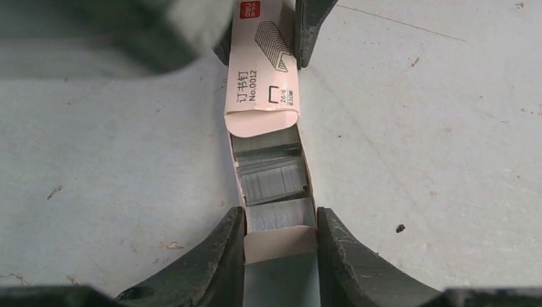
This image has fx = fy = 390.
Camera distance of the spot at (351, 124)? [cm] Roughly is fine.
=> 17 cm, roughly.
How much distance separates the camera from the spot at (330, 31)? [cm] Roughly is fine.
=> I'd estimate 19 cm.
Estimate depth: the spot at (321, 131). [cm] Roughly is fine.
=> It's 17 cm away.
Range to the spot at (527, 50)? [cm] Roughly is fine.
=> Looks like 18 cm.
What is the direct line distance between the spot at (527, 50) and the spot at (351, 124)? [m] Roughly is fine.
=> Roughly 0.09 m in a straight line.
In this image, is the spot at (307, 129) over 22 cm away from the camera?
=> Nope
